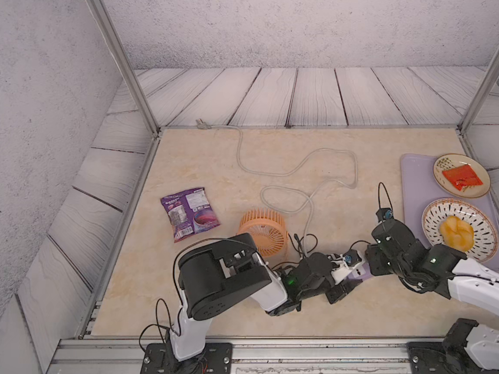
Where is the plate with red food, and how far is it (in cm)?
(461, 176), 105.9 cm
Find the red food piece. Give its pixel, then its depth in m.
(462, 176), 1.059 m
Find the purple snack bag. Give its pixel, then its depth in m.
(191, 212), 0.974 m
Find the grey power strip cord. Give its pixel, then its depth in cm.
(277, 195), 104.5 cm
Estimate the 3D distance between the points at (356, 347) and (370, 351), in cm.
3.3
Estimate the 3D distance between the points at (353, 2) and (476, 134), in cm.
68.9
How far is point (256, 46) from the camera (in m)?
1.02
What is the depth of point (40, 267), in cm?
70.8
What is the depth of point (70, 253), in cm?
80.3
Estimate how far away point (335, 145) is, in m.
1.19
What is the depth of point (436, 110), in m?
1.22
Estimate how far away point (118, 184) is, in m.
1.04
